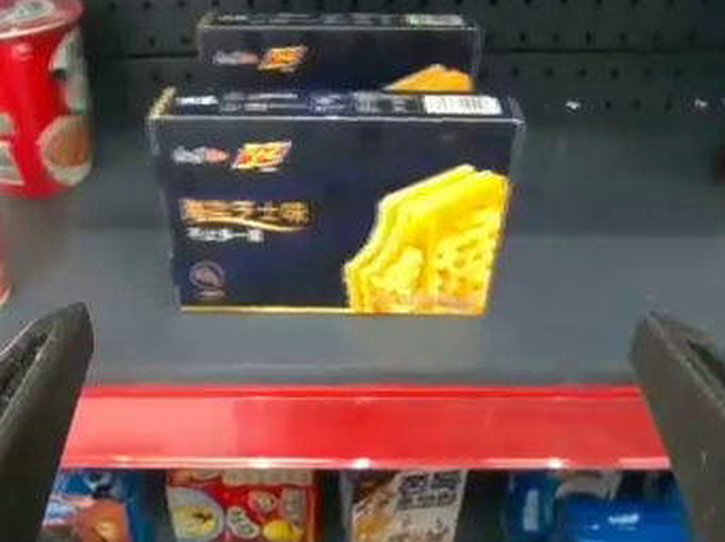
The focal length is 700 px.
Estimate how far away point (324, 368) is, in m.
0.317
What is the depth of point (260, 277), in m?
0.333
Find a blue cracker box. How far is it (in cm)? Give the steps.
Location: (336, 190)
Opposite edges: (163, 200), (506, 204)
Size in the image = √((506 - 163)² + (204 - 200)²) = 343 px
Real size ≈ 15.2 cm
Depth = focal length × real size / size in the image = 700 × 15.2 / 343 = 31.0 cm
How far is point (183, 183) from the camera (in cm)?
30.3
